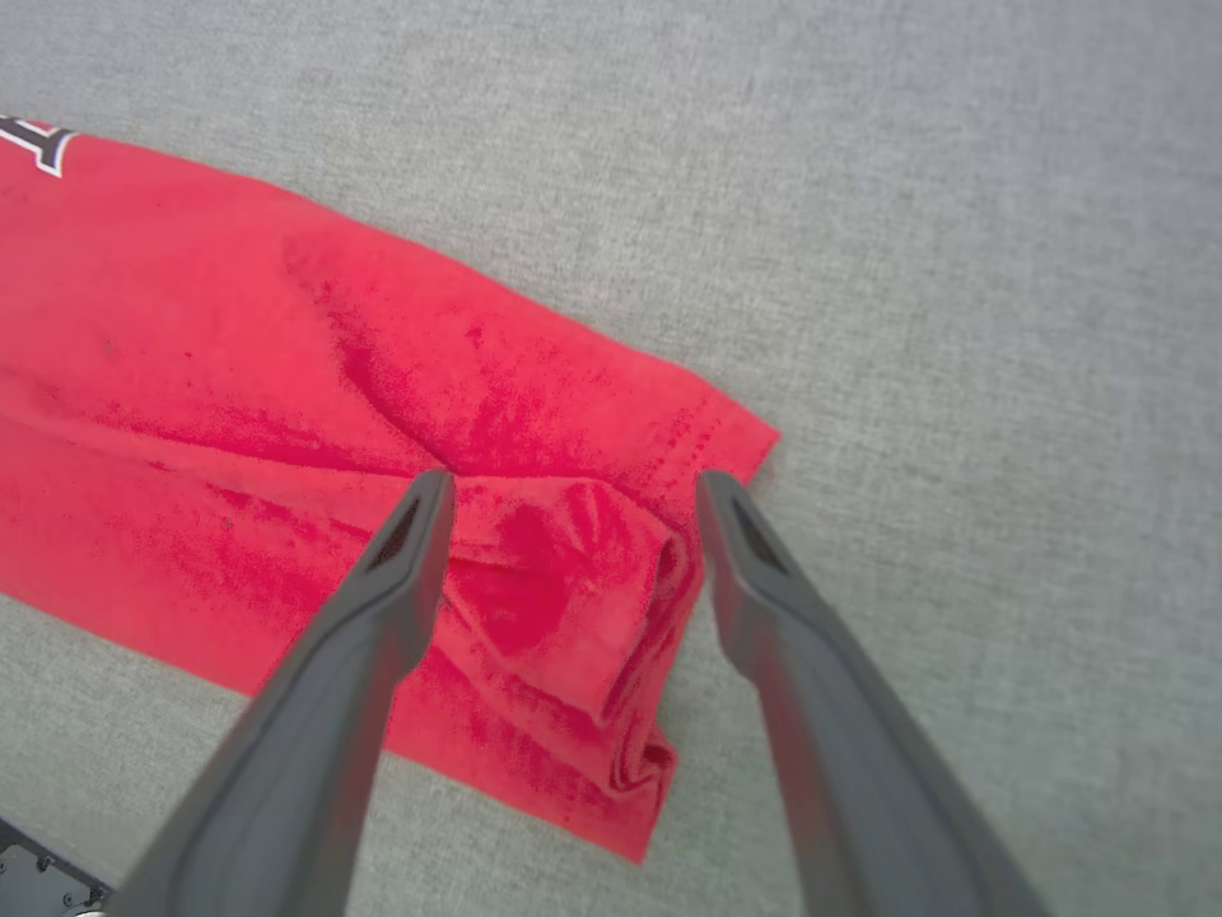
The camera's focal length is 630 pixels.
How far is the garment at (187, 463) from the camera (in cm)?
17.5
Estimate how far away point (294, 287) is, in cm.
16.2
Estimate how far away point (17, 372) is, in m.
0.18
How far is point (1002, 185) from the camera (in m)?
0.15
